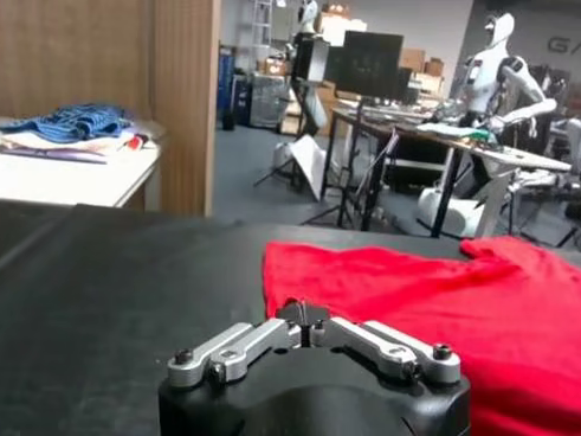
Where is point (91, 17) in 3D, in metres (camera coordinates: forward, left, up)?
(1.125, 0.583, 0.587)

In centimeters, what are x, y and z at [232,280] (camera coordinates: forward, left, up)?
(42.0, 6.3, -6.7)

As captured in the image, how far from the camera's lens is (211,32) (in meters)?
0.832

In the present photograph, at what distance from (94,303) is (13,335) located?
0.065 meters

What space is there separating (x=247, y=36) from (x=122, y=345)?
7007 millimetres

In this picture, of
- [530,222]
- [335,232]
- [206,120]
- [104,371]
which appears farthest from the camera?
[530,222]

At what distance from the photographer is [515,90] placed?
2.668 m

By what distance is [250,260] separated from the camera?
0.468 m

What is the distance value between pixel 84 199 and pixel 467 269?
1.841 feet

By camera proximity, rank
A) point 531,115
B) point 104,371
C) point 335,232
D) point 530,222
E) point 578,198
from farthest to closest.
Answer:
point 530,222, point 531,115, point 578,198, point 335,232, point 104,371

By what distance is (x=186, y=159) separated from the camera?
102.4 centimetres

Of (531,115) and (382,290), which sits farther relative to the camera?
(531,115)

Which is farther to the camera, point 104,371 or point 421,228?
point 421,228

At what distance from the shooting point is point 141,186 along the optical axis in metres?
1.059

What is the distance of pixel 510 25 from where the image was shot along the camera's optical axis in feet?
8.305

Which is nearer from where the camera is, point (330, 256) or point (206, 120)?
point (330, 256)

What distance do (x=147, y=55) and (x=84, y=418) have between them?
1206 millimetres

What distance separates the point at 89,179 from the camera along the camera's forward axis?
676 millimetres

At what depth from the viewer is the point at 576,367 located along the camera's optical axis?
35.5 centimetres

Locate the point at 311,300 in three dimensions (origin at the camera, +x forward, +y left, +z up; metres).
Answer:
(0.401, -0.022, -0.085)

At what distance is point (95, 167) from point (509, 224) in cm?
309.0

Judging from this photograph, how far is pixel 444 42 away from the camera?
262.65 inches

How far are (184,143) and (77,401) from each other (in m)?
0.847
